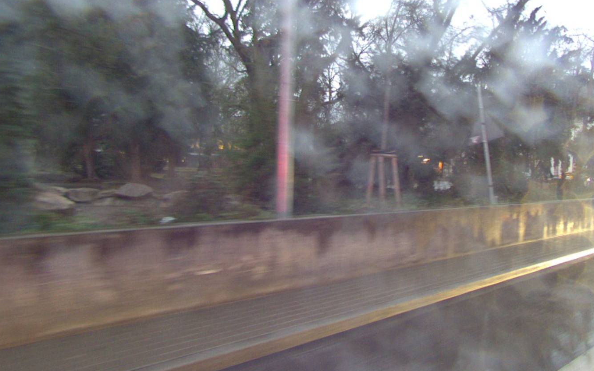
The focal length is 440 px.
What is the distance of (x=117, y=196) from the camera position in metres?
17.2

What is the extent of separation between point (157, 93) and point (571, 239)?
16.3 metres

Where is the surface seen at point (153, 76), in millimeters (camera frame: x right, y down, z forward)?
(-6309, -4650, 19764)

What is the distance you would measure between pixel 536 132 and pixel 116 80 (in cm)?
1958

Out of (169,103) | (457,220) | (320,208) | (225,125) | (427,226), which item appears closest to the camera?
(427,226)

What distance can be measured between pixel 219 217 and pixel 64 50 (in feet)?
10.6

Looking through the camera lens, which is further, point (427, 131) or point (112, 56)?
point (427, 131)

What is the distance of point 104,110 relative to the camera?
63.6ft

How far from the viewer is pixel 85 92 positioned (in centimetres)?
1909

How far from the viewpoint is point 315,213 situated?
28.8 ft

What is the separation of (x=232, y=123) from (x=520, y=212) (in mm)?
6483

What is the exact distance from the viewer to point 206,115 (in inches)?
1150

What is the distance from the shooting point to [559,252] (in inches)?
302

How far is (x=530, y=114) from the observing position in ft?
68.2

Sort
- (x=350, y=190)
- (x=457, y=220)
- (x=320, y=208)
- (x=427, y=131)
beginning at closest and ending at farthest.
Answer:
(x=457, y=220) < (x=320, y=208) < (x=427, y=131) < (x=350, y=190)

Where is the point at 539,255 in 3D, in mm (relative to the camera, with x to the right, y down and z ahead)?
(5037, 1393, 8915)

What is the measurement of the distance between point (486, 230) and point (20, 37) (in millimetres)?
7544

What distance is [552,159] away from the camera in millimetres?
21595

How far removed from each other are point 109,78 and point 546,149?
778 inches

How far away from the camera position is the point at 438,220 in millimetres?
6778

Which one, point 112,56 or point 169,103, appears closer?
point 112,56

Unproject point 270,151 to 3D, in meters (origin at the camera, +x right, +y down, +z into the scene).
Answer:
(-0.52, -0.66, 8.95)

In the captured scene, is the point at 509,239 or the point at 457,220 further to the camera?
the point at 509,239
